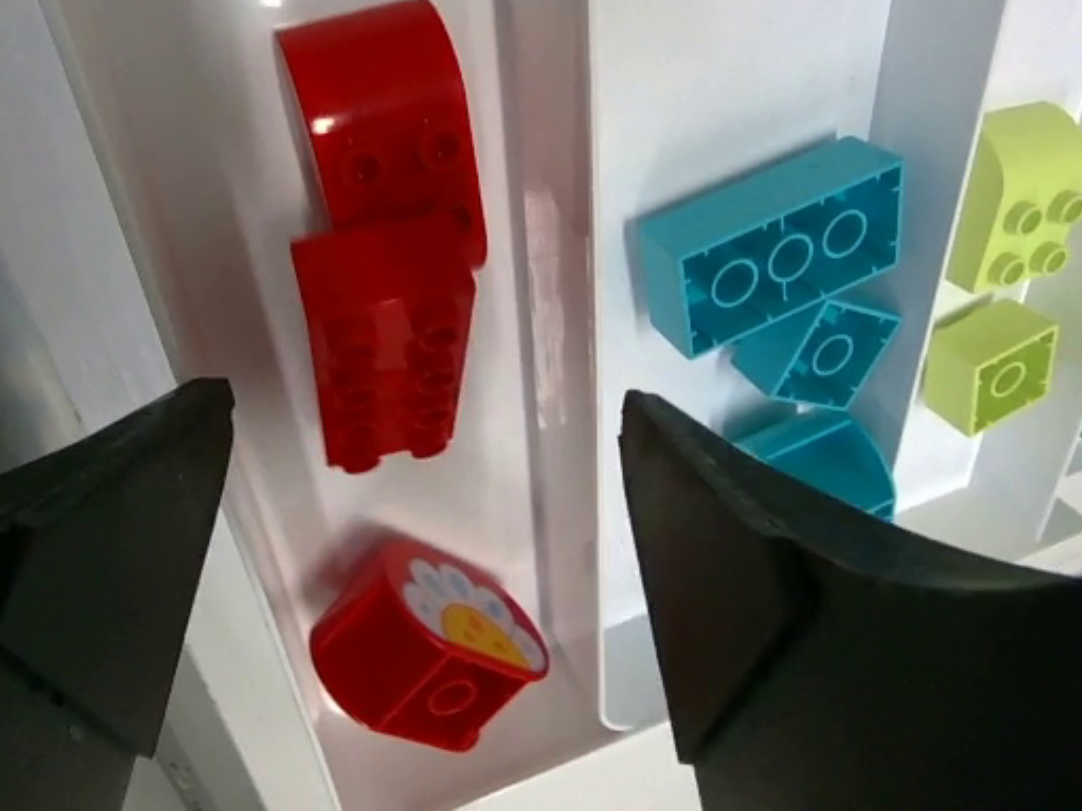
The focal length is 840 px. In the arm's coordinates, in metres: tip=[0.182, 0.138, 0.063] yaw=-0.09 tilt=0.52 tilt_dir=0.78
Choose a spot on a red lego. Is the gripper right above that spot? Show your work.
Red lego: pixel (422, 651)
Where the gripper would land: (390, 351)
Gap right in the picture ≈ 0.005 m
Gap up in the picture ≈ -0.085 m
Picture right, in the arm's axes = (cos(yaw), sin(yaw)) = (cos(-0.09), sin(-0.09)) = (0.996, -0.090)
Picture up, in the arm's axes = (-sin(yaw), cos(yaw)) = (0.090, 0.996)
Move = gap right × picture right + gap up × picture up = 0.005 × (0.996, -0.090) + (-0.085) × (0.090, 0.996) = (-0.003, -0.085) m
Target = tip + move = (0.182, 0.138) + (-0.003, -0.085) = (0.179, 0.053) m
Length of the move = √((-0.003)² + (-0.085)²) = 0.085 m
Lined up (within 0.02 m)? 0.085 ≥ 0.02, so no
